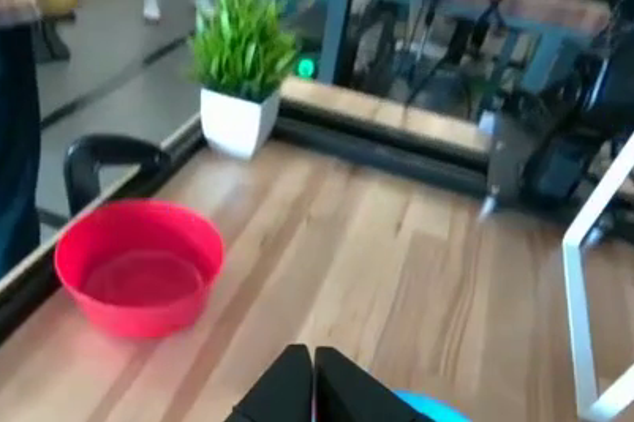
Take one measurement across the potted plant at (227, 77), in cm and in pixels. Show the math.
True span ≈ 9.1 cm
Endpoints: (195, 77), (285, 77)
Span in pixels = 285 − 195 = 90 px
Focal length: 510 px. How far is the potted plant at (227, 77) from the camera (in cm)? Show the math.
Depth = focal length × true span / span in pixels = 510 × 9.1 / 90 = 51.6 cm
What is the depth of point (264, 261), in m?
0.450
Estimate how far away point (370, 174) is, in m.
0.577
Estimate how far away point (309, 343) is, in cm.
38.7
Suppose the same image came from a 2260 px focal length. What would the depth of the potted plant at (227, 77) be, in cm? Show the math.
Depth = focal length × true span / span in pixels = 2260 × 9.1 / 90 = 228.5 cm
